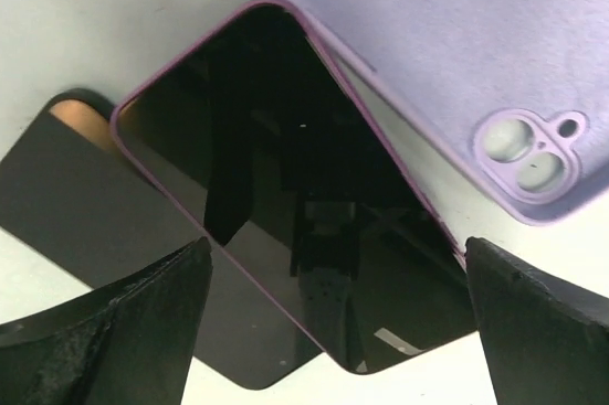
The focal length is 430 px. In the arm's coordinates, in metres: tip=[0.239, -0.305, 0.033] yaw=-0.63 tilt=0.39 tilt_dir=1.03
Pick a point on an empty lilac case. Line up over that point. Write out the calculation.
Empty lilac case: pixel (461, 29)
Going straight down, the gripper lands at: (337, 239)
Gap right in the picture ≈ 0.037 m
Gap up in the picture ≈ 0.069 m
Picture right, in the arm's axes = (cos(yaw), sin(yaw)) = (cos(-0.63), sin(-0.63)) = (0.808, -0.589)
Picture up, in the arm's axes = (-sin(yaw), cos(yaw)) = (0.589, 0.808)
Move = gap right * picture right + gap up * picture up = 0.037 * (0.808, -0.589) + 0.069 * (0.589, 0.808) = (0.071, 0.034) m
New position = tip + move = (0.239, -0.305) + (0.071, 0.034) = (0.310, -0.271) m
Distance to move = sqrt(0.071^2 + 0.034^2) = 0.079 m
Lined up before moving (within 0.02 m)? 0.079 >= 0.02, so no
